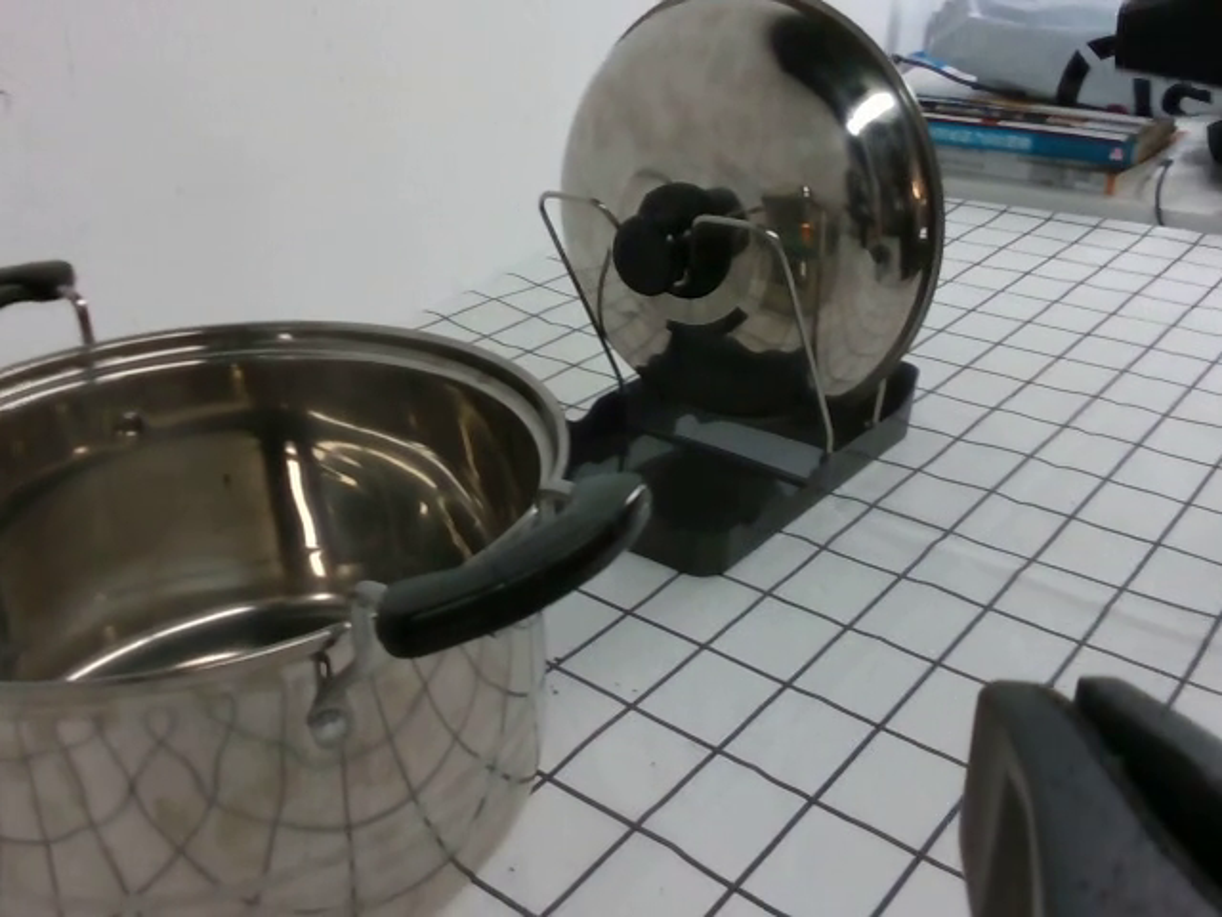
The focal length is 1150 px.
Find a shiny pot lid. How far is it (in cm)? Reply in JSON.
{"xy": [760, 113], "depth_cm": 50.3}
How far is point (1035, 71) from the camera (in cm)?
112.9
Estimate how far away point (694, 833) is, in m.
0.39
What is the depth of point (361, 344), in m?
0.45
